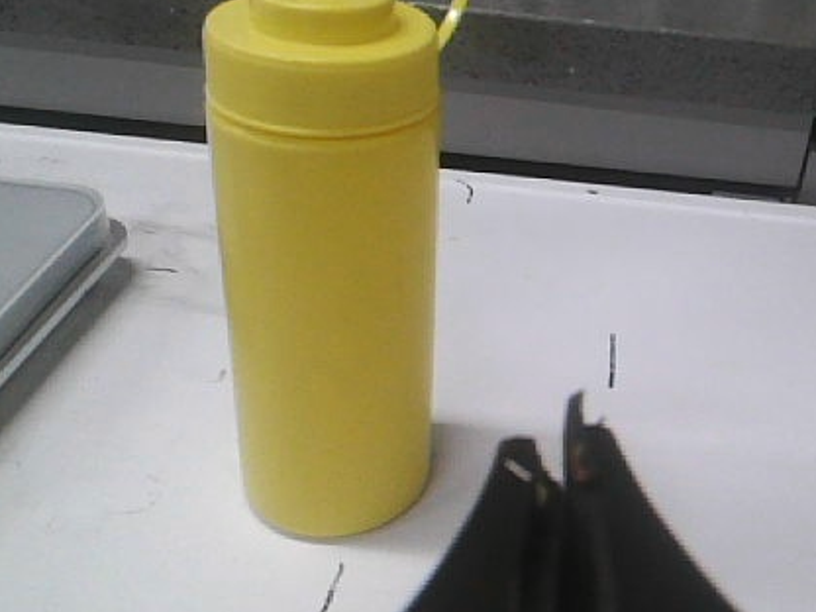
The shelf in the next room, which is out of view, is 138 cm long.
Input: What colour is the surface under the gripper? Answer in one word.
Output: White
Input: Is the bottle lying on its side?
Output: No, it's standing upright.
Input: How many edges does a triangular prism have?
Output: A triangular prism has nine edges.
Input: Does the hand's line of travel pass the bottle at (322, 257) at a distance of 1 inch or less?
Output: no
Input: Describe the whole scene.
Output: A bottle stands on a white surface with a few dark marks on it. Part of a grey, flat object with a rounded corner shows at the left edge, and the dark, blurry tips of a gripper reach in from the bottom. Behind the surface there is a grey background.
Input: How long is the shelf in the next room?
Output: The shelf in the next room is 138 cm long.
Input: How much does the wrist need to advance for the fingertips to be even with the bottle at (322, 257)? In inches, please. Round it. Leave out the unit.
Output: 6
